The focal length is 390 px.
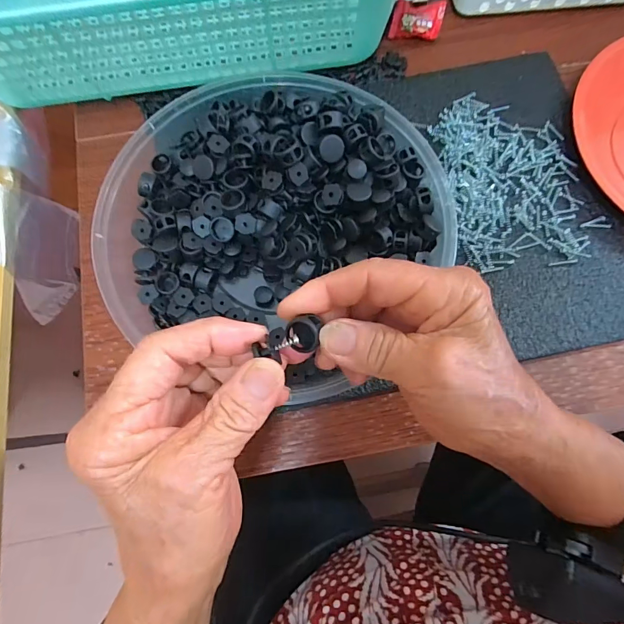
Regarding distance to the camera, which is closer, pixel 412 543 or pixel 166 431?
pixel 166 431

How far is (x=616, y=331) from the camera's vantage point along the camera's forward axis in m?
0.270

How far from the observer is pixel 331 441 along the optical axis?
0.885 ft

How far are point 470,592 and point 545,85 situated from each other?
0.401 m

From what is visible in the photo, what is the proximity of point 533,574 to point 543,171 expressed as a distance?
0.276m

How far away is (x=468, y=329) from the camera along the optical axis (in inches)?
6.50

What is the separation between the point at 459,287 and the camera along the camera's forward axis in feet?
0.553

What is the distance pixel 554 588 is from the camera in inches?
7.16

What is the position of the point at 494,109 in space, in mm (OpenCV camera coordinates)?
(147, -163, 321)

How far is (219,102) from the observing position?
29.1cm

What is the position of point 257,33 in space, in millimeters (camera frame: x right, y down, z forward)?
(-39, -202, 294)

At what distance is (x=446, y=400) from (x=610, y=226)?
238mm

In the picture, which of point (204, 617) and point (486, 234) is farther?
point (486, 234)

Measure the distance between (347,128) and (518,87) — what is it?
17.5 cm

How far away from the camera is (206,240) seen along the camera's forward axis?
0.889 feet

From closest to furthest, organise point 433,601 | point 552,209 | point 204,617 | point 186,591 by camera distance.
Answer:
point 186,591, point 204,617, point 433,601, point 552,209

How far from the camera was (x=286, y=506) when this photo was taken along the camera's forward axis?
0.358 m

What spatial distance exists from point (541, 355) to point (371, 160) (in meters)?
0.177

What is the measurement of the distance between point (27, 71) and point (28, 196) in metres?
0.092

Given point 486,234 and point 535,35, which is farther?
point 535,35

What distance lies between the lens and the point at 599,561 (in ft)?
0.623

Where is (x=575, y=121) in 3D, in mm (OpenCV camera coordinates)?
(202, -145, 302)

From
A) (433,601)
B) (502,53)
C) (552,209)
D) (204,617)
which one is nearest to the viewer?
(204,617)
